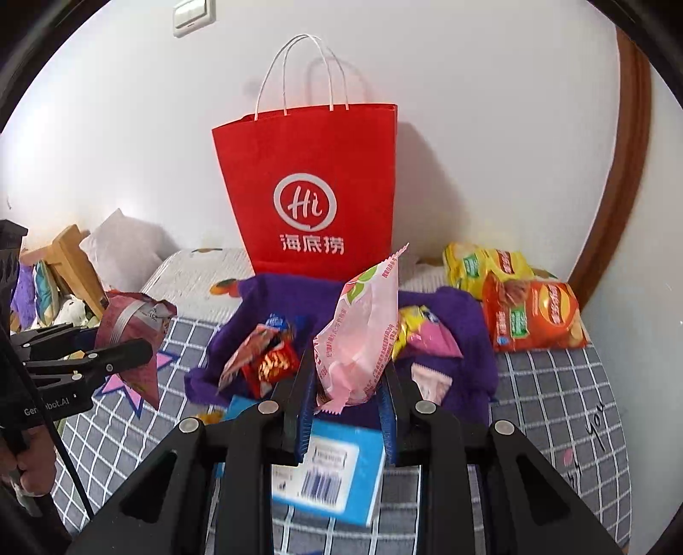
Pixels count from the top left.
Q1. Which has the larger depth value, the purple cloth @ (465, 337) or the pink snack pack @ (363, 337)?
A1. The purple cloth

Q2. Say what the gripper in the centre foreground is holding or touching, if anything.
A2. It is holding a pink snack packet between its fingers.

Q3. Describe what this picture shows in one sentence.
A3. A black gripper holds a pink snack packet above a checkered bed cover, with a purple cloth container of snacks, a red paper bag and other snack packets against a white wall, and another gripper at the left.

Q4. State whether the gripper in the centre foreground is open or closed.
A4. Partly open, around an item

